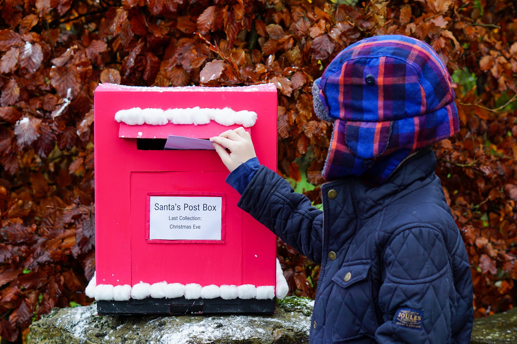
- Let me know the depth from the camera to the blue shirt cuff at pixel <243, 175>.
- approximately 1282 mm
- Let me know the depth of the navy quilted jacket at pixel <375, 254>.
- approximately 1104 mm
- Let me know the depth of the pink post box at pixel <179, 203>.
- approximately 1338 mm
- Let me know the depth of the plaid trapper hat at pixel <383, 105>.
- approximately 1082 mm
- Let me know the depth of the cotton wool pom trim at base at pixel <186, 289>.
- approximately 1361 mm
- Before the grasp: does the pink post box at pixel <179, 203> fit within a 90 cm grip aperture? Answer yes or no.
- yes
